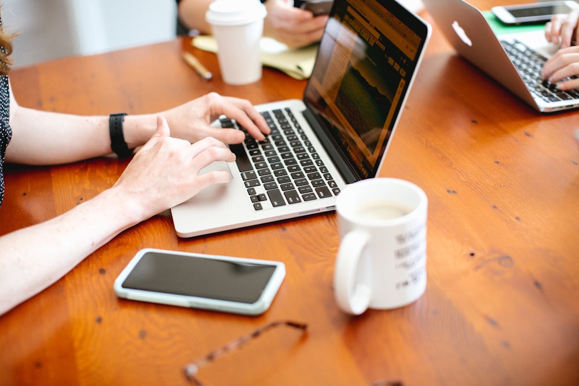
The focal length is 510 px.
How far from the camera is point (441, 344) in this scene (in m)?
0.54

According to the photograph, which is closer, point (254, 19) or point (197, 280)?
point (197, 280)

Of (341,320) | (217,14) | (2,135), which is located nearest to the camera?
(341,320)

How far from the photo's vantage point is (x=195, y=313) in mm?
606

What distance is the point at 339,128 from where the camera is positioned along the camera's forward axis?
34.4 inches

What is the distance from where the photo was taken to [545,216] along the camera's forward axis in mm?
712

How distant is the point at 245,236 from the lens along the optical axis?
0.73 metres

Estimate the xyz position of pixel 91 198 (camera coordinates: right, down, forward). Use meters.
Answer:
(-0.33, 0.01, 0.84)

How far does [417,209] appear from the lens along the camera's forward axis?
533 mm

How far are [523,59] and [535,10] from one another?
279 mm

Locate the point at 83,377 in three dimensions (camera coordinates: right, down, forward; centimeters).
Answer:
(-22, 20, 55)

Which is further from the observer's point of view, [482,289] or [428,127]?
[428,127]

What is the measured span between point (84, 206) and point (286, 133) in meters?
0.39

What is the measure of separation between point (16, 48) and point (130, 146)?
188 cm

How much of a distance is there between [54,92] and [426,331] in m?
1.04

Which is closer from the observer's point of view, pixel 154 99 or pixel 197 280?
pixel 197 280

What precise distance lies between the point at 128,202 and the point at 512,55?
0.88 m

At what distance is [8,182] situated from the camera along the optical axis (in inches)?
35.7

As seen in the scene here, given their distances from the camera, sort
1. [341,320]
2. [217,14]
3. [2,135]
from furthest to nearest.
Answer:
[217,14] > [2,135] > [341,320]

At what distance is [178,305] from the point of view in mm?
616

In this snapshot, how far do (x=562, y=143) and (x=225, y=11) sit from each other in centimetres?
71

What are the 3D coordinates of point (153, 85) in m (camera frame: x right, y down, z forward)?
(-0.32, -0.25, 1.21)

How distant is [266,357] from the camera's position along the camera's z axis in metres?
0.54
